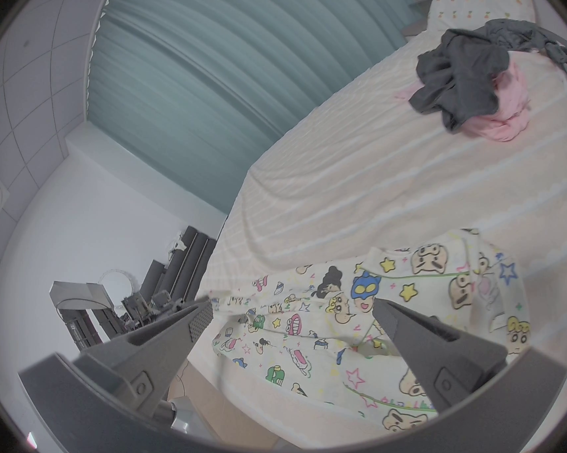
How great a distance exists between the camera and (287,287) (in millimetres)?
357

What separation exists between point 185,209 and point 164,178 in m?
0.55

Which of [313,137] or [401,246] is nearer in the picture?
[401,246]

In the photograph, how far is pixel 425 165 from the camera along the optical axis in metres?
0.25

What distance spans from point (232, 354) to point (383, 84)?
101.8 centimetres

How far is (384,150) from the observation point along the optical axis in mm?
348

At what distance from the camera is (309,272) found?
0.32 m

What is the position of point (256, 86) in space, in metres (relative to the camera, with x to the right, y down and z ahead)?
(-0.234, -1.147, 1.147)

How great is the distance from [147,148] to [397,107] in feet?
8.53

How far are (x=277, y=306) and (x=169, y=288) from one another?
2118 millimetres

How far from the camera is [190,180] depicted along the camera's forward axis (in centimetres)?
213.3

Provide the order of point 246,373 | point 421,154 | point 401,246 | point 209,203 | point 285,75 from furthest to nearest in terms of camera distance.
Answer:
point 209,203 > point 285,75 > point 246,373 > point 421,154 > point 401,246

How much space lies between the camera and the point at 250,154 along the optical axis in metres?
1.73

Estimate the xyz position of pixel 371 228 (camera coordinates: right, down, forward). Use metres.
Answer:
(0.159, 0.005, 0.288)

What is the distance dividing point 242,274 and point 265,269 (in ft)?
0.45

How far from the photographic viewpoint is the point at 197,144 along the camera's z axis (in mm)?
1665

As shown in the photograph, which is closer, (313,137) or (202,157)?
(313,137)

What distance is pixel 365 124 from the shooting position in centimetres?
45.7

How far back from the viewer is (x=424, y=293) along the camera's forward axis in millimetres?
153

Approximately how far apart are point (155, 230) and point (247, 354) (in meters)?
2.31

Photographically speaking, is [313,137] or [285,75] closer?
[313,137]

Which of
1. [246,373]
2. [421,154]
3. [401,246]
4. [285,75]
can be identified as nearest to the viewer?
[401,246]

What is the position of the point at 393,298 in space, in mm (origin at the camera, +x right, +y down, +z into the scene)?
(136, 90, 180)
